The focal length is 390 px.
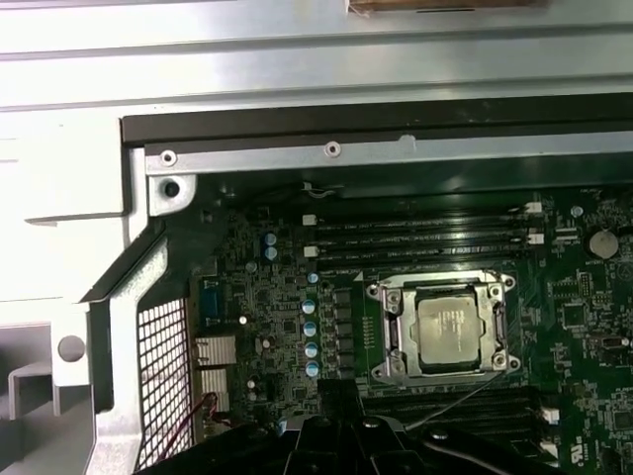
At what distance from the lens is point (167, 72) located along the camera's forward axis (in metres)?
0.289

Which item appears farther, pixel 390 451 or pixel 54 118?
pixel 54 118

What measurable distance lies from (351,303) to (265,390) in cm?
8.2

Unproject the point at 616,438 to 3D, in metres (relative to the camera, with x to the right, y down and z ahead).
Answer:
(0.208, 0.136, 0.268)

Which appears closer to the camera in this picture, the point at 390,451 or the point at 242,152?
the point at 390,451

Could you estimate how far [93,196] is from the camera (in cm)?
11.6

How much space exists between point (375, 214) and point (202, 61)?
6.73 inches

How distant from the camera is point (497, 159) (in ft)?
0.410

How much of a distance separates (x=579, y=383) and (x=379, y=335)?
0.470 ft

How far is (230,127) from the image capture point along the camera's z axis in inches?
4.59

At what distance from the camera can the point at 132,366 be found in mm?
130

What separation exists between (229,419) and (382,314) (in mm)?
119

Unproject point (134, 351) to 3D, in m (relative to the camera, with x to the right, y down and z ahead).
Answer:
(-0.060, 0.037, 0.130)

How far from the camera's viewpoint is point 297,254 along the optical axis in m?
0.265

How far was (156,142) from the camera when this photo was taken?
11.7 cm

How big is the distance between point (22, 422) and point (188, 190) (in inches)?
10.64

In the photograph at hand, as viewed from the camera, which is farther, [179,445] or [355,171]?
[179,445]

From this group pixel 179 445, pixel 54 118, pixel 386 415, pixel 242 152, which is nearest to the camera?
pixel 242 152

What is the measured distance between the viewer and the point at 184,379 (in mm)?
220

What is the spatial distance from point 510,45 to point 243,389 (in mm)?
320

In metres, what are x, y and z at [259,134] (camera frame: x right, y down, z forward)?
(-0.016, -0.032, 0.117)

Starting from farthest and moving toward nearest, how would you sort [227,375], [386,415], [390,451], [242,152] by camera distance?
[386,415] → [227,375] → [242,152] → [390,451]

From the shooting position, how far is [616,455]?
0.878 feet
